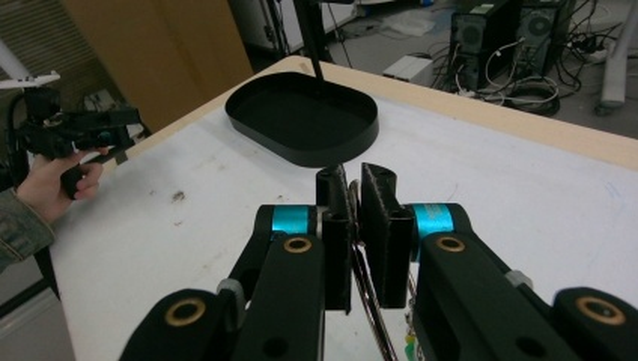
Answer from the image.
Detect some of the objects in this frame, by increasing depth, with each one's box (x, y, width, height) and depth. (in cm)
black oval tray: [226, 72, 153, 95]; 52.2 cm
black computer tower: [515, 0, 60, 77]; 143.0 cm
black computer tower: [448, 0, 74, 90]; 145.0 cm
white box: [384, 56, 49, 31]; 159.3 cm

